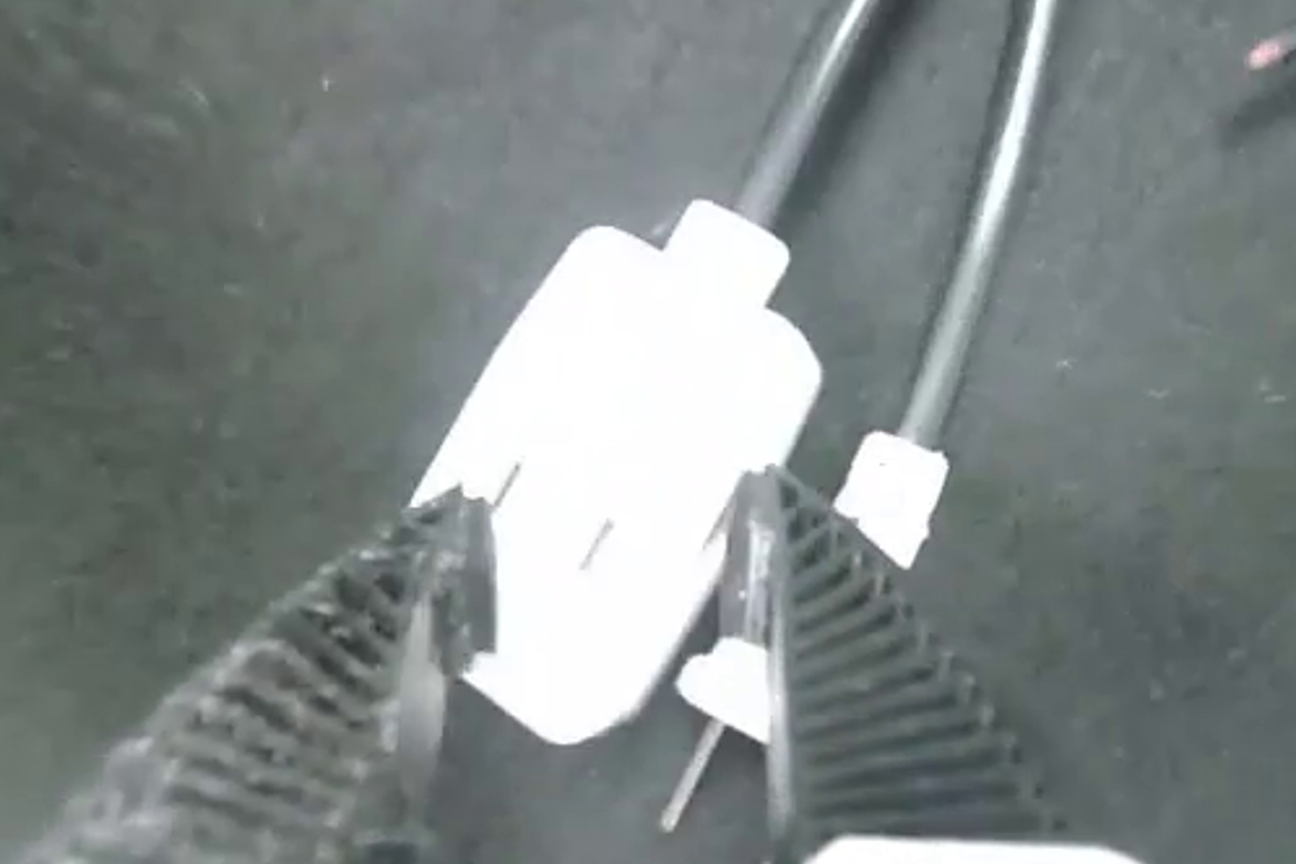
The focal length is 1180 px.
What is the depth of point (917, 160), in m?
0.140
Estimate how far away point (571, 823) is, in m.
0.148
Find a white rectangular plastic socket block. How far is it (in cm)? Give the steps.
Position in the image: (646, 381)
Opposite edges: (481, 688), (743, 221)
Apparent span = sqrt((743 - 481)^2 + (688 - 221)^2) = 535 px
Physical span ≈ 5.7 cm
Depth = focal length * physical span / apparent span = 1180 * 5.7 / 535 = 12.6 cm
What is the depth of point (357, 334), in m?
0.144
